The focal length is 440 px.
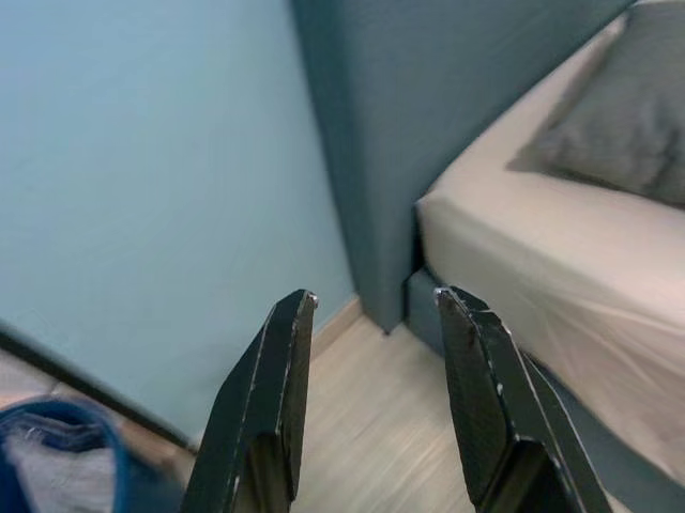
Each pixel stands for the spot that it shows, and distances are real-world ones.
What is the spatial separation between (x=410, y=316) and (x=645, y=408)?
431mm

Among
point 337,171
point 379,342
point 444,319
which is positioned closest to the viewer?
point 444,319

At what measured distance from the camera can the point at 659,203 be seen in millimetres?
503

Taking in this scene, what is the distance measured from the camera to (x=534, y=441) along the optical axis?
65 millimetres

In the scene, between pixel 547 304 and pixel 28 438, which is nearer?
pixel 547 304

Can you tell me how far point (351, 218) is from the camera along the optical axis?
68.5 centimetres

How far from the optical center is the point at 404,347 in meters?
0.896

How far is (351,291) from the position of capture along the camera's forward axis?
0.893 meters

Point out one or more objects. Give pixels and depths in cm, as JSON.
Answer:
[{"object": "pale wooden floor", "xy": [369, 422], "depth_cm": 82.6}]

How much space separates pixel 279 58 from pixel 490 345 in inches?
18.48

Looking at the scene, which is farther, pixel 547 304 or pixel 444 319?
pixel 547 304

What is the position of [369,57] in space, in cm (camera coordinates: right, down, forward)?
(2.5, -19.4, 42.1)

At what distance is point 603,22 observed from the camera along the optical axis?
82.8cm

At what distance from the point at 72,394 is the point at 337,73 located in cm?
50.4

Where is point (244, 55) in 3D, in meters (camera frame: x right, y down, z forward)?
(-0.102, -0.207, 0.445)

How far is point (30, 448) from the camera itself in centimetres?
62.5

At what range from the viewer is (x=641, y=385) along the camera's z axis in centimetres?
48.1

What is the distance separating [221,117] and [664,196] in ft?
1.671
